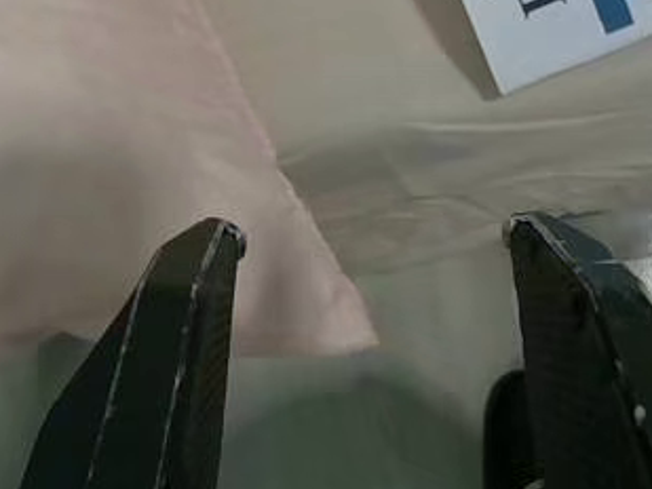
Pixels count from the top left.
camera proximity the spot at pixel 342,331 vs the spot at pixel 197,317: spot at pixel 197,317
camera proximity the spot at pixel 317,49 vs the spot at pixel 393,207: spot at pixel 317,49
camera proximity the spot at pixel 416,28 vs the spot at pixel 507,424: spot at pixel 416,28
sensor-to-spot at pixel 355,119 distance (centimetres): 29
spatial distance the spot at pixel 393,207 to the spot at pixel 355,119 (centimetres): 6
